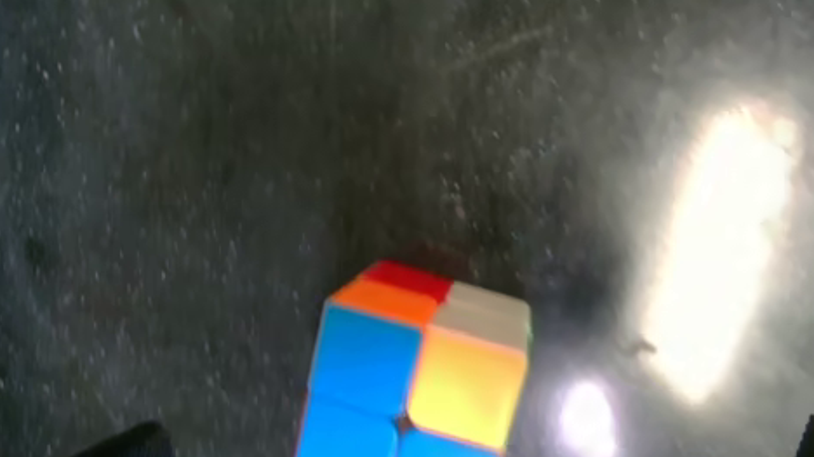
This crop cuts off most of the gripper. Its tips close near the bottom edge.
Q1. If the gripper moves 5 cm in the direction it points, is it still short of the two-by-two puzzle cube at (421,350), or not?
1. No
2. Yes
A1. 1

